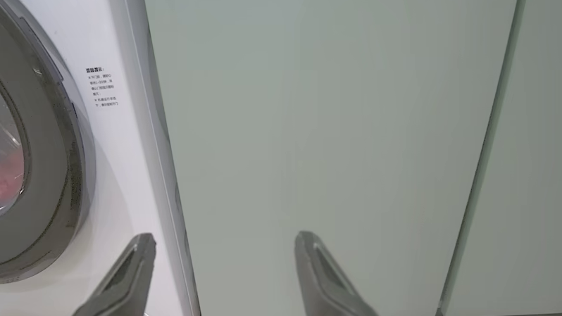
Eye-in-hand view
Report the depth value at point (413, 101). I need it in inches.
I'd estimate 19.3 in.
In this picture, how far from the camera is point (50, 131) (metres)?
About 0.411 m.
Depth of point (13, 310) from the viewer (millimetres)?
It's about 560 mm away.
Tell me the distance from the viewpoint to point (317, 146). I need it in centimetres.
I'd estimate 49.9 cm.
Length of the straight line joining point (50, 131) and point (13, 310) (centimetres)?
Around 42.9 cm.
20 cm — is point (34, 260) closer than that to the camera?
nope
